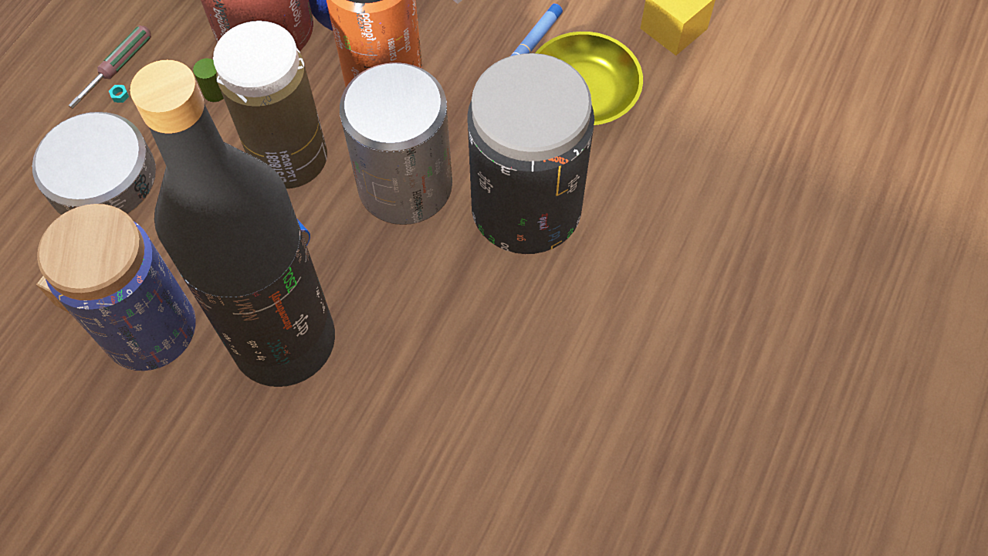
closest to cam between the bottle at (233, 235) and the surface at (460, 137)?
the bottle at (233, 235)
Q: distance between the surface at (460, 137) and the screwdriver at (117, 59)? No need to be exact.
around 29 cm
Would you say the jar at (529, 151) is behind the screwdriver at (117, 59), depth-wise, from the camera's view? Answer yes or no.
no
Depth estimate for the surface at (142, 301), please. No need to be exact.
around 66 cm
Which object, the surface at (319, 405) or the surface at (166, 88), has more distance to the camera?
the surface at (319, 405)
Depth reading at the surface at (363, 4)? No need to be exact.
around 73 cm
What's the distance from my viewpoint to the surface at (490, 215)? No need to be exact.
around 74 cm
Tell me the distance from the viewpoint to the surface at (407, 449). No need to be exact.
around 72 cm
